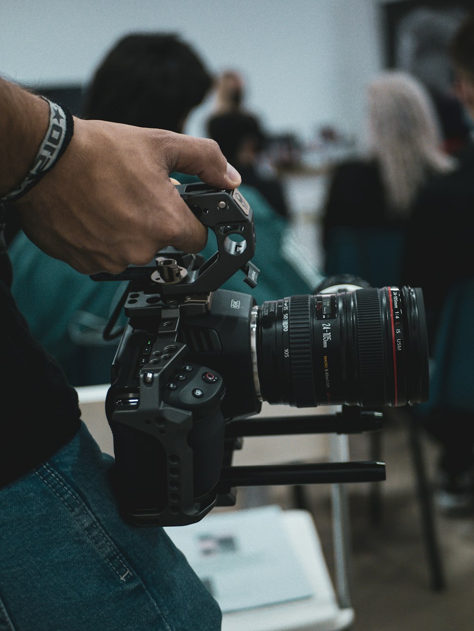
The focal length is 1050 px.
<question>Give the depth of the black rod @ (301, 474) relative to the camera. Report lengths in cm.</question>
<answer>About 80.4 centimetres.</answer>
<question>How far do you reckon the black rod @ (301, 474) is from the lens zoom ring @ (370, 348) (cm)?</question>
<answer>I'd say 11.4 centimetres.</answer>
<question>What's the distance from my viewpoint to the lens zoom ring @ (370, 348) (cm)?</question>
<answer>Maybe 77.2 centimetres.</answer>
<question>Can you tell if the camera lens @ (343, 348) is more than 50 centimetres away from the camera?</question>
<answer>yes</answer>
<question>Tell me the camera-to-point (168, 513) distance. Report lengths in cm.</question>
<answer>73.4 centimetres or so.</answer>
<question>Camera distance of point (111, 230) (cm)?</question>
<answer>Depth: 71.5 centimetres.</answer>
